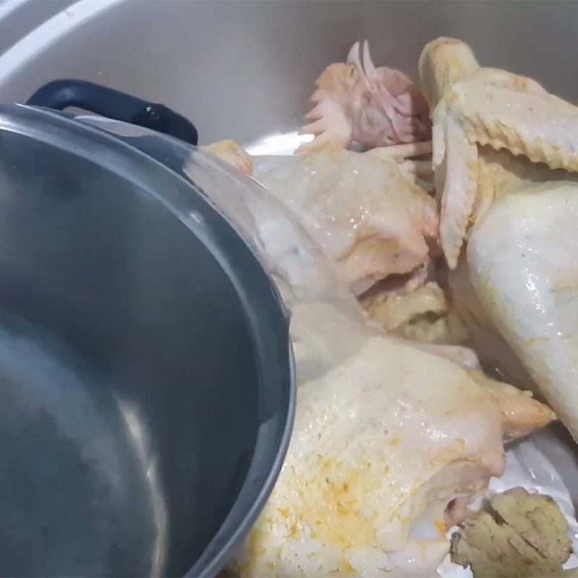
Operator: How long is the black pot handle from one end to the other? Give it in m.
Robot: 0.086m.
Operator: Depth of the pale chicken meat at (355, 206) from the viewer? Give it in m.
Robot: 0.549m.
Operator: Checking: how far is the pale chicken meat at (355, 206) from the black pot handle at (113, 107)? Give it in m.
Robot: 0.140m.
